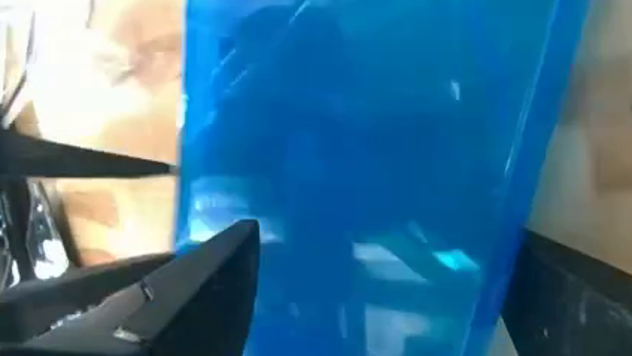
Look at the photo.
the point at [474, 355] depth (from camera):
11 centimetres
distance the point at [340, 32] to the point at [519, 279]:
8 centimetres
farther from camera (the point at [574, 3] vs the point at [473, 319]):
the point at [473, 319]
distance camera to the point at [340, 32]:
13 centimetres
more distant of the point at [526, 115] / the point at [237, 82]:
the point at [237, 82]
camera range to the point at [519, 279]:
9 centimetres
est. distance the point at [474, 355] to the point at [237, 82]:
11 centimetres
